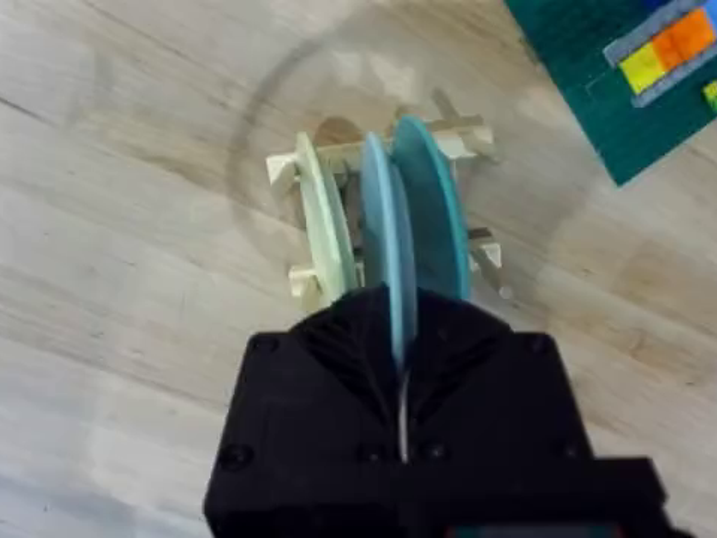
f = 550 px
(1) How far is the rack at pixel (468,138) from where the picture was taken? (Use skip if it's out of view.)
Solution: 0.281 metres.
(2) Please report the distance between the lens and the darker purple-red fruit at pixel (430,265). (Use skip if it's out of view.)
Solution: skip
